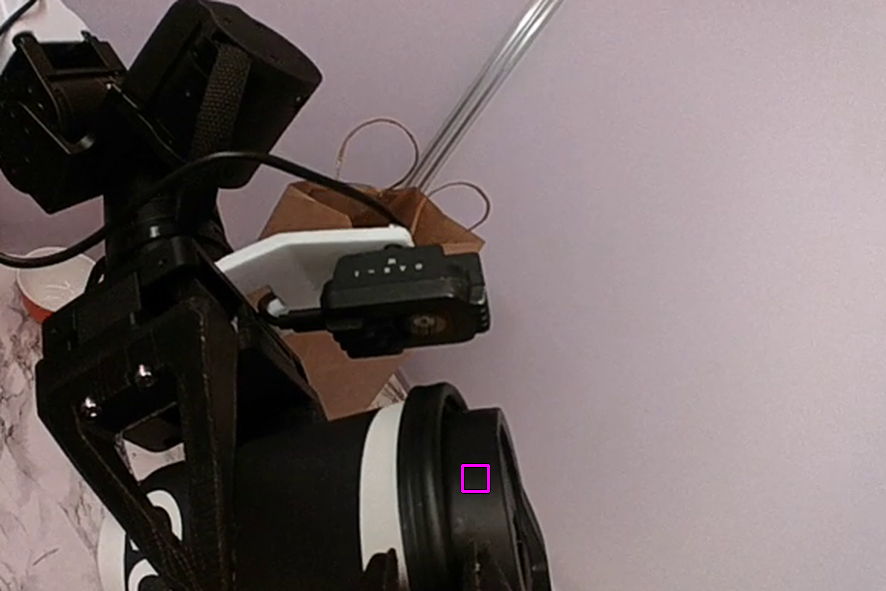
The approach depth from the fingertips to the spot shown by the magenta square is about 2.0 centimeters.
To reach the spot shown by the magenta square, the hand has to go right.
